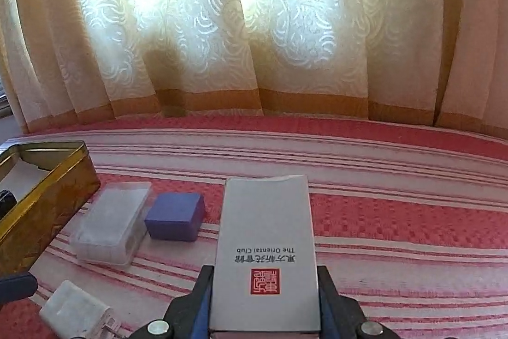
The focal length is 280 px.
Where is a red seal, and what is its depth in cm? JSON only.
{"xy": [265, 281], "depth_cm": 10.3}
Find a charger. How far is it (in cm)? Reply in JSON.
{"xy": [75, 310], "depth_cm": 13.3}
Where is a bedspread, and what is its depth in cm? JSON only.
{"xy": [467, 275], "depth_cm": 16.1}
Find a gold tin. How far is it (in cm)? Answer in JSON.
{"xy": [29, 215], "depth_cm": 18.1}
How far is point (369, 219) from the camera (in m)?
0.214
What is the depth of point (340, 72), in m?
0.329
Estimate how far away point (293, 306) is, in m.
0.096
